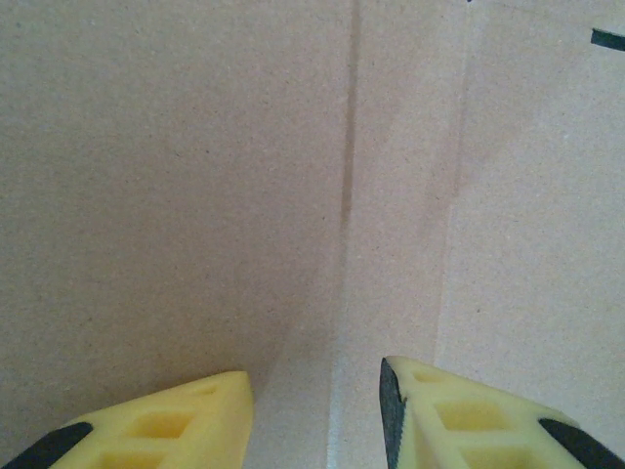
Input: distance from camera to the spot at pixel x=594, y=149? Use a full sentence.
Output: The distance from the camera to the spot at pixel x=594, y=149 comes out to 14 centimetres.
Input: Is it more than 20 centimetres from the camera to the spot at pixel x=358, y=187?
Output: no
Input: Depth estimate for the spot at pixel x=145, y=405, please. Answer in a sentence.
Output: The distance between the lens and the spot at pixel x=145, y=405 is 7 centimetres.
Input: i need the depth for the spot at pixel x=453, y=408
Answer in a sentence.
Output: The spot at pixel x=453, y=408 has a depth from the camera of 7 centimetres.
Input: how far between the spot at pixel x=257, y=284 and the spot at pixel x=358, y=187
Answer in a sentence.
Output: Measured in 3D, the distance from the spot at pixel x=257, y=284 to the spot at pixel x=358, y=187 is 4 centimetres.
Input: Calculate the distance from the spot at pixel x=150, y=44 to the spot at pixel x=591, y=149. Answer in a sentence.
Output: The spot at pixel x=150, y=44 and the spot at pixel x=591, y=149 sit about 15 centimetres from each other.
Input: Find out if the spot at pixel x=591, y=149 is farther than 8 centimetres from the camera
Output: yes
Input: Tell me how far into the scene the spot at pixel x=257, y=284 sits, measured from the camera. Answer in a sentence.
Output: The distance from the camera to the spot at pixel x=257, y=284 is 9 centimetres.
